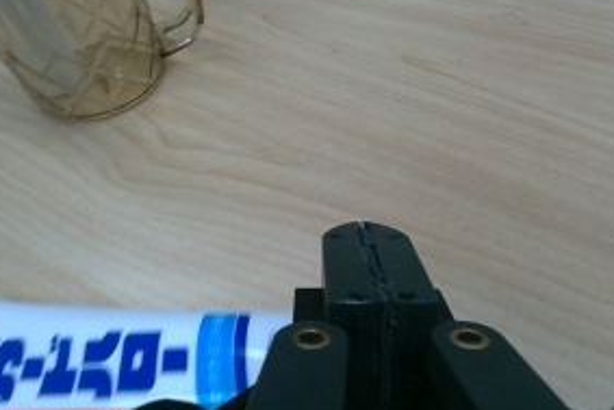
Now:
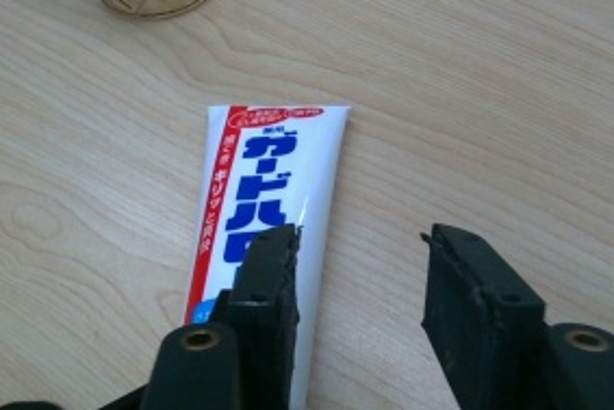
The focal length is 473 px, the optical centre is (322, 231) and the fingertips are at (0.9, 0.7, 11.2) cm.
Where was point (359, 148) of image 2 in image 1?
[294, 246]
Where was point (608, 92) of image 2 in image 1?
[566, 169]
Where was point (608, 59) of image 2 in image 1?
[562, 135]
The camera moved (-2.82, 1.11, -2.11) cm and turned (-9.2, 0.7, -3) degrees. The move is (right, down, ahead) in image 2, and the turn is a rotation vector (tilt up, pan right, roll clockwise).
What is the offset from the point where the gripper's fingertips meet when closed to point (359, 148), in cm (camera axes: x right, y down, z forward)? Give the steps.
Same point in image 1: (294, 246)
Lens distortion: small
With the camera's turn undone = (294, 246) rotated by (9.2, -0.7, 3) degrees = (289, 168)
Disparity in x = 289 − 359 = -70 px
Pixels from centre = 289 − 322 = -33 px
Depth = (focal length × move right − pixels from centre × move ahead) ÷ disparity = (473 × (-2.82) − (-33) × (-2.11)) ÷ (-70) = (-1333.86 − 69.63) ÷ (-70) = -1403.49 ÷ (-70) = 20.0 cm
Right of the camera = (x − centre x) × depth ÷ focal length = (359 − 322) × 20.0 ÷ 473 = 1.6 cm
Down from the camera = (y − centre y) × depth ÷ focal length = (148 − 231) × 20.0 ÷ 473 = -3.5 cm
Offset = (right, down, depth) − fingertips = (1.6, -3.5, 20.0) − (0.9, 0.7, 11.2) = (0.7, -4.2, 8.8) cm
Between the fingers? no
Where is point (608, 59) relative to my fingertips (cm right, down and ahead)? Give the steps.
Same point in image 1: (562, 135)
Lens distortion: small
With the camera's turn undone = (562, 135) rotated by (9.2, -0.7, 3) degrees = (572, 67)
Disparity in x = 572 − 608 = -36 px
Pixels from centre = 572 − 322 = 250 px
Depth = (focal length × move right − pixels from centre × move ahead) ÷ disparity = (473 × (-2.82) − 250 × (-2.11)) ÷ (-36) = (-1333.86 − (-527.5)) ÷ (-36) = -806.36 ÷ (-36) = 22.4 cm
Right of the camera = (x − centre x) × depth ÷ focal length = (608 − 322) × 22.4 ÷ 473 = 13.5 cm
Down from the camera = (y − centre y) × depth ÷ focal length = (59 − 231) × 22.4 ÷ 473 = -8.1 cm
Offset = (right, down, depth) − fingertips = (13.5, -8.1, 22.4) − (0.9, 0.7, 11.2) = (12.6, -8.8, 11.2) cm
Between the fingers? no
